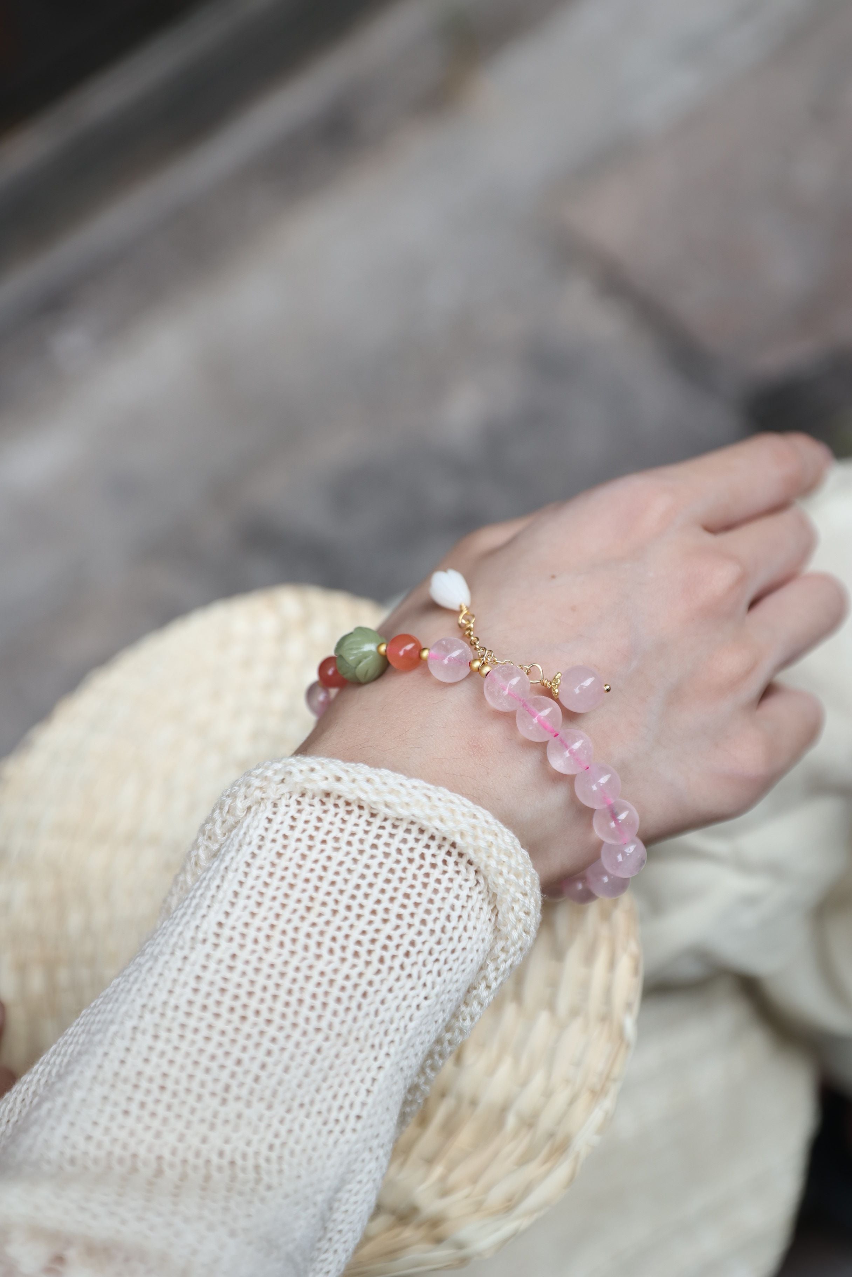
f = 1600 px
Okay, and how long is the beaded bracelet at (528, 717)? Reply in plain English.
The longest measurement of the beaded bracelet at (528, 717) is around 2.6 in.
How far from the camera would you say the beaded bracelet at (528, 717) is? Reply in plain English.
The beaded bracelet at (528, 717) has a depth from the camera of 11.0 in.
